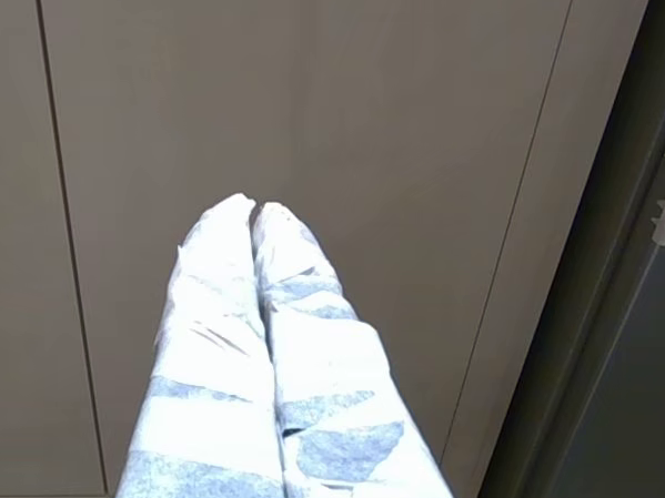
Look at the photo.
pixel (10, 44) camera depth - 765 mm
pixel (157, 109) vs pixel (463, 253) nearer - pixel (157, 109)
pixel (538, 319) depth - 1141 mm
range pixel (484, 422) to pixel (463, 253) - 369 mm
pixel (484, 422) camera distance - 1263 mm
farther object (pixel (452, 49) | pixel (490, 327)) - pixel (490, 327)
